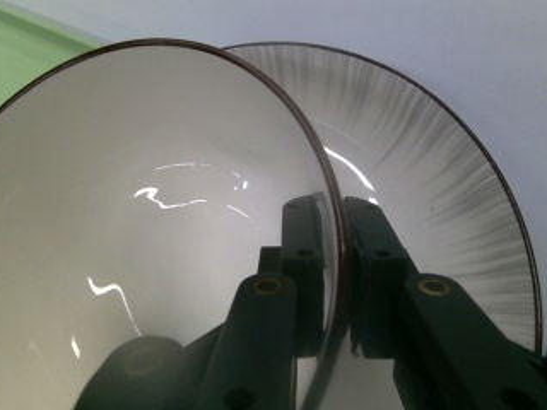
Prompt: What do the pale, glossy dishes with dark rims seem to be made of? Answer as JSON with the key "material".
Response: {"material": "glazed ceramic"}

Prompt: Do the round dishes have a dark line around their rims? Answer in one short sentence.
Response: Yes, the dishes have dark brown rims.

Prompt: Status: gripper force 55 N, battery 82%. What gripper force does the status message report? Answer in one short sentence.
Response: The reported gripper force is 55 N.

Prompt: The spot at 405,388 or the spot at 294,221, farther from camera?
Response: the spot at 294,221

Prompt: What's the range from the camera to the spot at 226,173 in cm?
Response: 12.9 cm

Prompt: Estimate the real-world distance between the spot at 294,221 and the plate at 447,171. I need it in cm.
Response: 7.0 cm

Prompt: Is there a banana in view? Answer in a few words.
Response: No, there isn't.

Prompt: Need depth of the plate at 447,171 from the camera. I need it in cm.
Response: 12.8 cm

